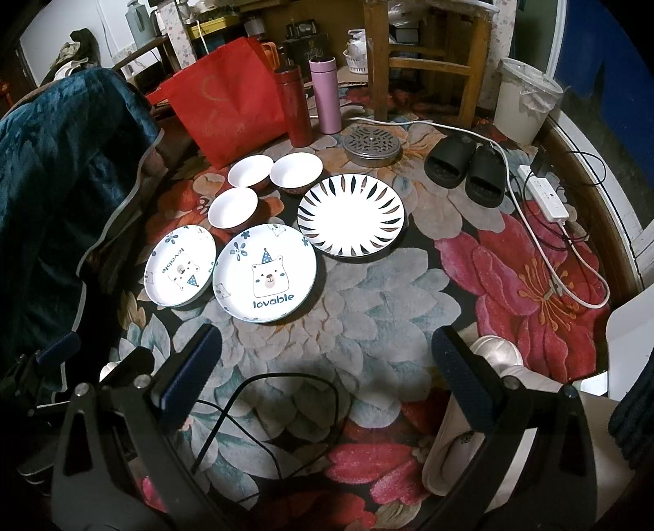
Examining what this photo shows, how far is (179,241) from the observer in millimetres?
494

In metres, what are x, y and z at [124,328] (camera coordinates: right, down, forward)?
(-0.445, 0.155, 0.419)

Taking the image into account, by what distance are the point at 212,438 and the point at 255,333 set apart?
0.206m

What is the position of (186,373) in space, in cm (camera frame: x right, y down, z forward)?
(-5.0, 4.2, 7.6)

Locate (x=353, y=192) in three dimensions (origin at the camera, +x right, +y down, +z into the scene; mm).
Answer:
(64, -141, 509)

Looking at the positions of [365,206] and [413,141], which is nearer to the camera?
[365,206]

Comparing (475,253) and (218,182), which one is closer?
(475,253)

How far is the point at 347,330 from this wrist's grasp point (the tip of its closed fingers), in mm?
267

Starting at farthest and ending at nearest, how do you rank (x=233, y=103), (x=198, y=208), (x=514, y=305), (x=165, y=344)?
1. (x=198, y=208)
2. (x=233, y=103)
3. (x=165, y=344)
4. (x=514, y=305)

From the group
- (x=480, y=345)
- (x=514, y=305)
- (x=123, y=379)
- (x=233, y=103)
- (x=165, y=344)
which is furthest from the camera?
(x=233, y=103)

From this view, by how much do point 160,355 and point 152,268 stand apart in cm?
19.0

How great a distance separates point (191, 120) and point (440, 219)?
60.1cm

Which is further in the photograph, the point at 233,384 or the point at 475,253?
the point at 475,253

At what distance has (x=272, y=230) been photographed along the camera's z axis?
459mm

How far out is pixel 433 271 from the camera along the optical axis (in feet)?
1.349

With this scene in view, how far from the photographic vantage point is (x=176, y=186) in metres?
0.621

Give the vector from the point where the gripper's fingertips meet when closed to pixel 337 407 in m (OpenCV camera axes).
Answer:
(0.020, 0.181, 0.196)

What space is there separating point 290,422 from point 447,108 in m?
0.982

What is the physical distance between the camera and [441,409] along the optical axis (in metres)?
0.297

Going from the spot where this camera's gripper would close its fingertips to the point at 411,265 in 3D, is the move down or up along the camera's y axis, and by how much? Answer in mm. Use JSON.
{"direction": "up", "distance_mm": 26}

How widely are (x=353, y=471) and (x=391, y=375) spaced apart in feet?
0.542

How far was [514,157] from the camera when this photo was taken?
53.8 centimetres

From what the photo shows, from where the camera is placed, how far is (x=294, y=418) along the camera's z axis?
1.056 ft

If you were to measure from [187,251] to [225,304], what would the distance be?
0.599 feet

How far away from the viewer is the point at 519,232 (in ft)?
1.395

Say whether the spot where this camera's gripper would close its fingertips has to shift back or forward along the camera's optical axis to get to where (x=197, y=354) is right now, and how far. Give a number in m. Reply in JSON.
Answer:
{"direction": "back", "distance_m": 0.044}

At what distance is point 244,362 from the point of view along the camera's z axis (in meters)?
0.372
